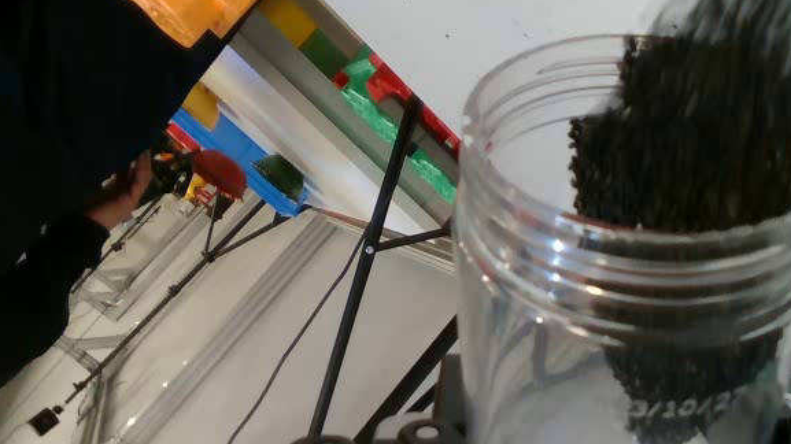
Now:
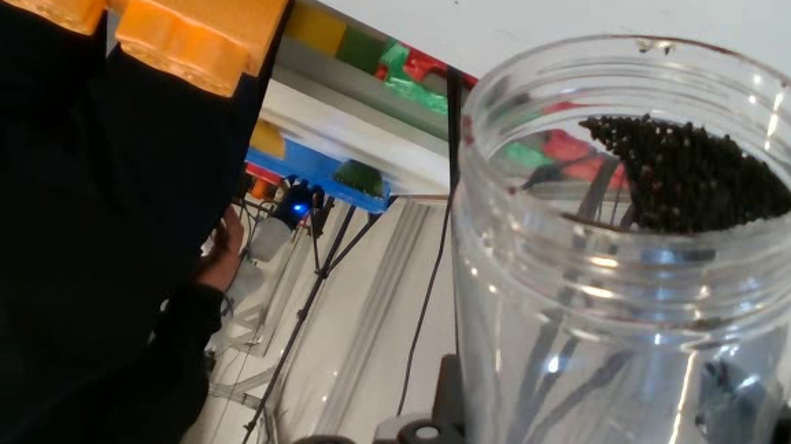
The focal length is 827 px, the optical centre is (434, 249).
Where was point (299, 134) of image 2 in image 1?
[235, 112]
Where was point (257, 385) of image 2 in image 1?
[100, 347]
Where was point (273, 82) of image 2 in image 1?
[229, 50]
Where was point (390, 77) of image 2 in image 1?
[348, 88]
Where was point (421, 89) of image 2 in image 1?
[375, 111]
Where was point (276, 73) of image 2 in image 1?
[235, 42]
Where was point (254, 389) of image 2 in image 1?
[95, 351]
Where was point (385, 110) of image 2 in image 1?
[333, 117]
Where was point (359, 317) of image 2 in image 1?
[231, 311]
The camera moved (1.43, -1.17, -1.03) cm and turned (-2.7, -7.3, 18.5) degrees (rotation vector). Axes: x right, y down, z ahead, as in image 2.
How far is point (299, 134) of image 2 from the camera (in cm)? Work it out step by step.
Same point in image 1: (235, 112)
Lens distortion: small
Without the rotation = (235, 112) rotated by (2.7, 7.3, -18.5) degrees = (303, 129)
Parallax in y = 129 - 134 = -5 px, too small to triangulate
Depth ≈ 188.9 cm
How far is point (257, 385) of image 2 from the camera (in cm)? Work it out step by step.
Same point in image 1: (100, 347)
Lens distortion: small
Without the rotation = (100, 347) rotated by (2.7, 7.3, -18.5) degrees = (257, 385)
Parallax in x = 257 - 257 = 0 px, too small to triangulate
Depth ≈ 492.8 cm
